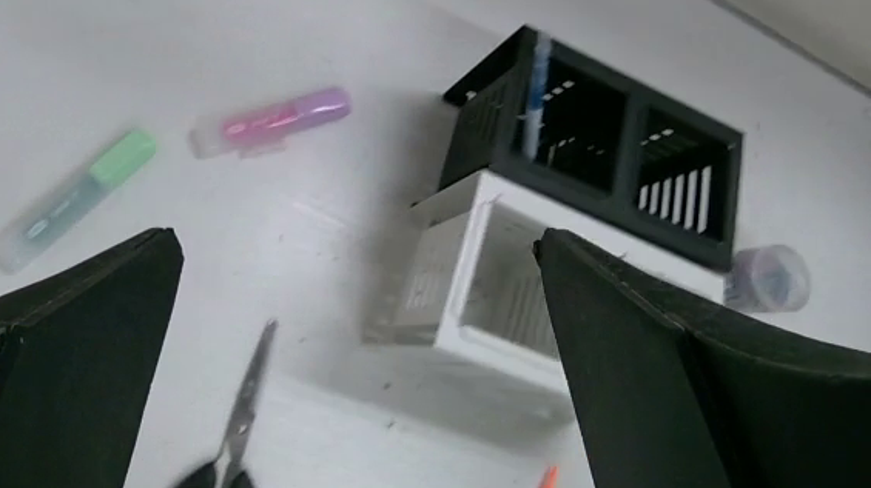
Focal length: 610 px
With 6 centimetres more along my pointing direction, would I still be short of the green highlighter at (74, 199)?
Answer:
Yep
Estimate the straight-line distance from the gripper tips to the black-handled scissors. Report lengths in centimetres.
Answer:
30.9 centimetres
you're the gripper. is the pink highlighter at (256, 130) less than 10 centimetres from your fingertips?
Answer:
Nope
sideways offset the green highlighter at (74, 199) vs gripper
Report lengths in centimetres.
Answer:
Left 19.1 centimetres
